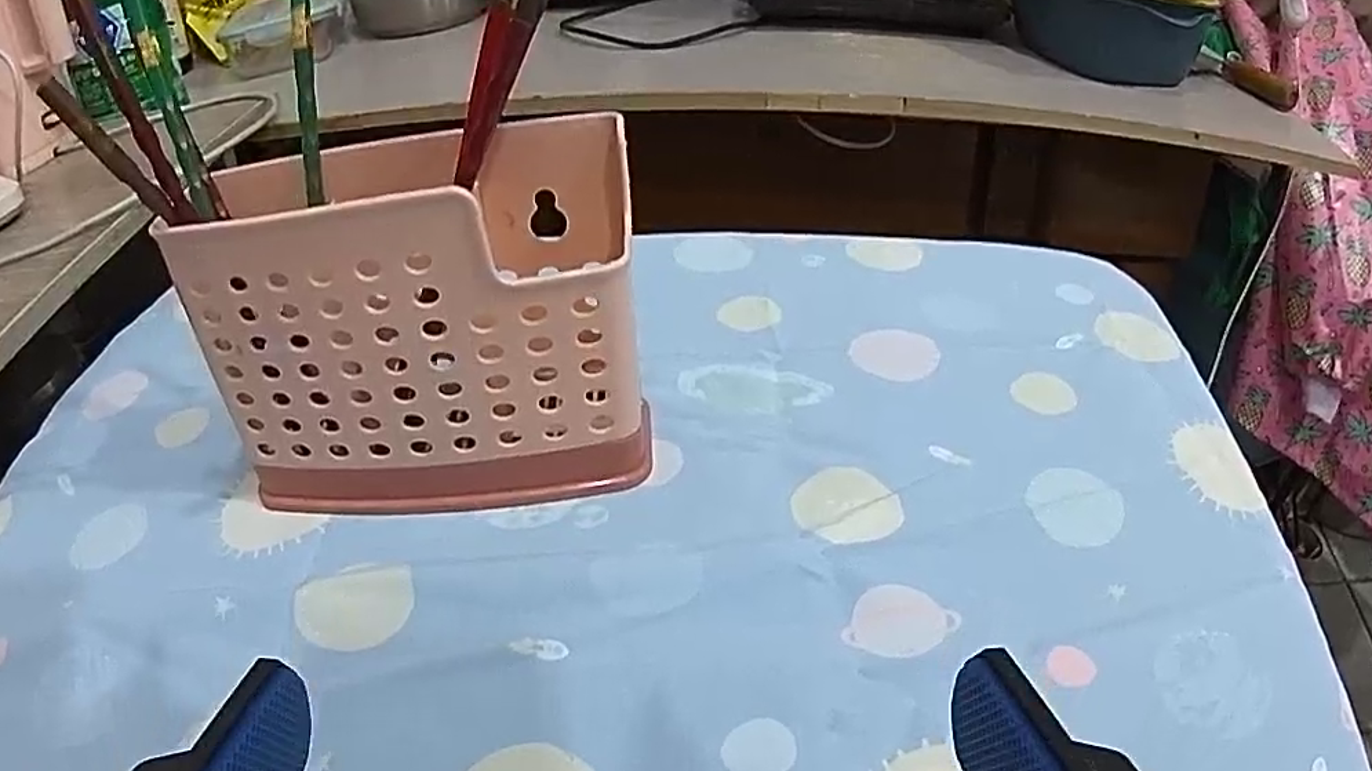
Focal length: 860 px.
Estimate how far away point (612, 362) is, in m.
0.33
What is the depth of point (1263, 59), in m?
0.79
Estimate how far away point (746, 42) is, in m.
0.78
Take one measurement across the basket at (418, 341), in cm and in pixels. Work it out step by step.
Actual size ≈ 15.9 cm
Edges: (383, 141), (432, 509)
Apparent size = √((432 − 383)² + (509 − 141)²) = 371 px
